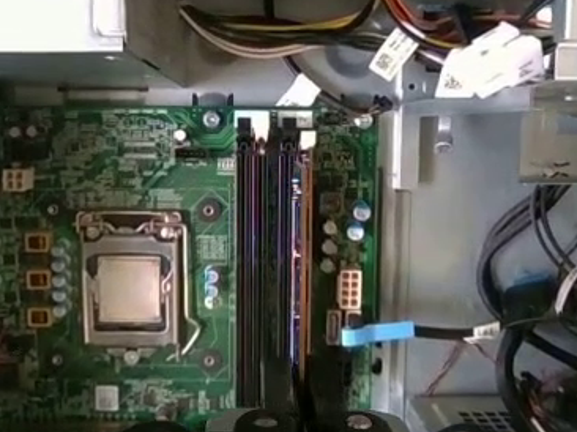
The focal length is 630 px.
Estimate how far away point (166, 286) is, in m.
0.30
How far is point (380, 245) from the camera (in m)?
0.31
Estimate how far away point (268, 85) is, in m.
0.30
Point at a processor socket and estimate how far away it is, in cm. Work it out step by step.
Location: (134, 256)
Edges: (131, 211), (134, 346)
Size in pixels = sqrt((134 - 131)^2 + (346 - 211)^2) = 135 px
Physical size: about 6.6 cm
Distance from the camera = focal length * physical size / size in pixels = 630 * 6.6 / 135 = 30.8 cm
